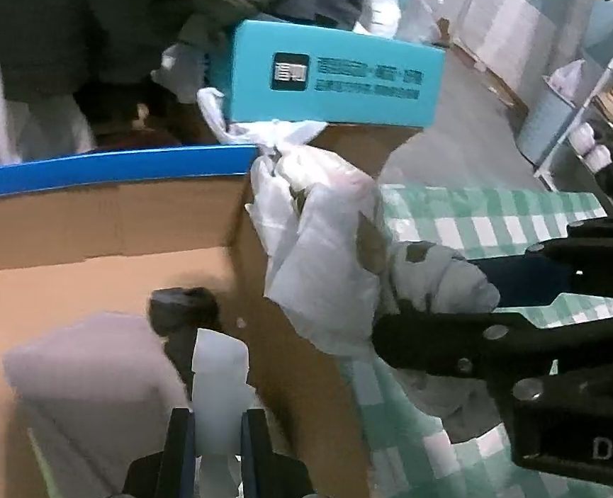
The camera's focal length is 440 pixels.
So is the spot at column 186, row 457 further from the camera than 70 mm, would you say?
=> Yes.
Give the 3D distance separating the counter located at column 485, row 214 and the folded grey cloth located at column 88, row 385. A rough figure will do.
=> 451 mm.
At what distance from the camera does the spot at column 380, row 67 appear? A rough figure will do.
=> 583 mm.
What's the camera's distance to the spot at column 516, row 449? A rough figure will do.
=> 73 mm.
Next: the folded grey cloth located at column 88, row 385 or the counter located at column 485, row 214, which is closer to the camera?
=> The folded grey cloth.
